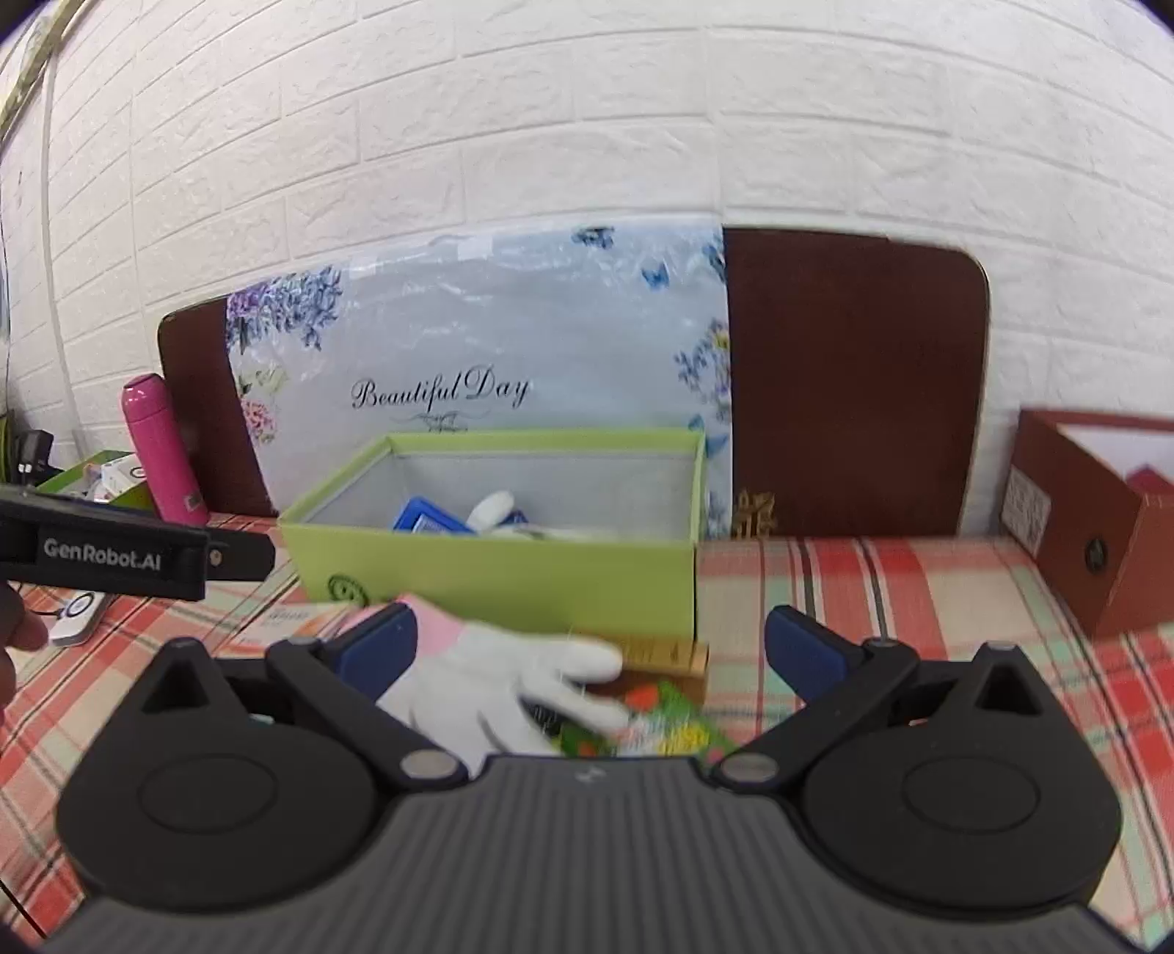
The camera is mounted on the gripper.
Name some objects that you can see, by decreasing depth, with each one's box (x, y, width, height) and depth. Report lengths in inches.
- pink bottle: [121, 374, 88, 151]; 18.5 in
- green box: [280, 429, 424, 209]; 17.0 in
- brown cardboard box: [591, 636, 118, 73]; 10.9 in
- white glove: [377, 596, 253, 181]; 9.6 in
- green snack packet: [557, 681, 179, 87]; 9.2 in

